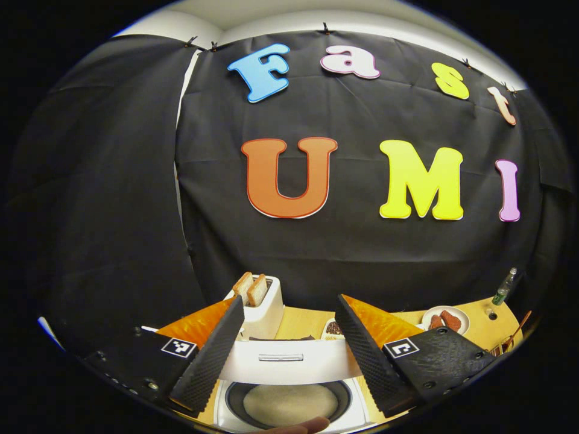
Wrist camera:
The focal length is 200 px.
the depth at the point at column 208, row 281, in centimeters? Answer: 69.4
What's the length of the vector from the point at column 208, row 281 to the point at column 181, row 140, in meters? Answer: 0.632
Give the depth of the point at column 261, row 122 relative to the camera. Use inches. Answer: 22.2
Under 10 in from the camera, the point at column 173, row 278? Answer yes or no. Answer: no
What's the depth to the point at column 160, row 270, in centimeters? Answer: 51.8
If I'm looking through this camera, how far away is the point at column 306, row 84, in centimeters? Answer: 49.6
